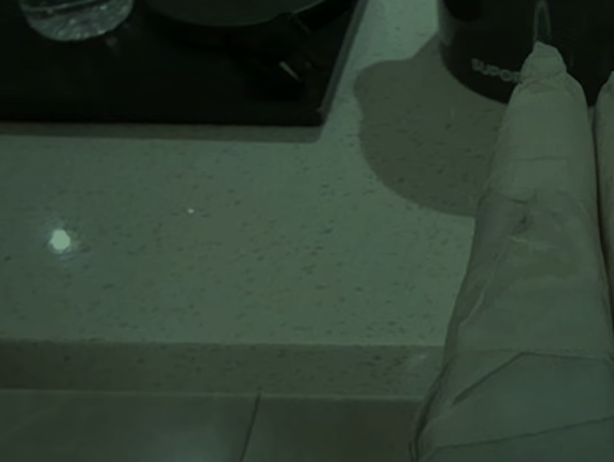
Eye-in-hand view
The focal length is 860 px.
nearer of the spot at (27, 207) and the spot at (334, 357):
The spot at (334, 357)
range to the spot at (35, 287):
43 cm
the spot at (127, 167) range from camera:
48 cm
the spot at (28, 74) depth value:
55 cm
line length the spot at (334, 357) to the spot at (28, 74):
29 cm
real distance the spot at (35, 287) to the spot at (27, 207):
6 cm
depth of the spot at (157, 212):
45 cm
